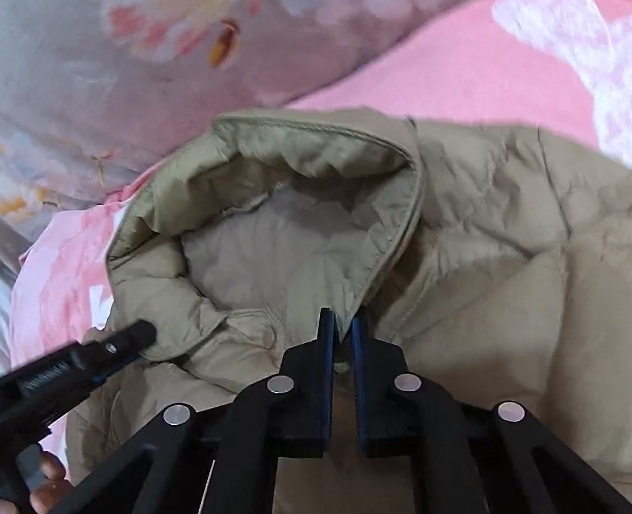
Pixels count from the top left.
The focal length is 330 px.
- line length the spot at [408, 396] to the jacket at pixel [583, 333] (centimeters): 6.1
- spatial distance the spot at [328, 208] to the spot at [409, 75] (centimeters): 15.3
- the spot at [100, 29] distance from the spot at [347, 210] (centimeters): 28.3
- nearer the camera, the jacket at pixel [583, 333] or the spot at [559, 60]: jacket at pixel [583, 333]
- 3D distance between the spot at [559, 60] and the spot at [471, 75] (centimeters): 7.4
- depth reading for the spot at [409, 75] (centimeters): 24.0
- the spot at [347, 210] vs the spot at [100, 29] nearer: spot at [347, 210]
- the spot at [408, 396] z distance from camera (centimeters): 7.0
